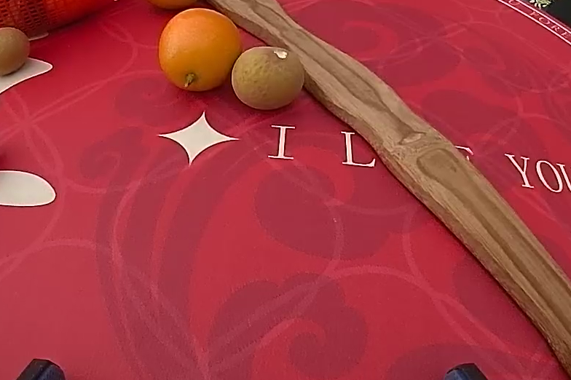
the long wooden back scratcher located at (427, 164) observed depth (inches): 5.8
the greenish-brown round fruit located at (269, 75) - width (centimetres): 2.7
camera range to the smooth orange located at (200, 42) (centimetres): 16.0
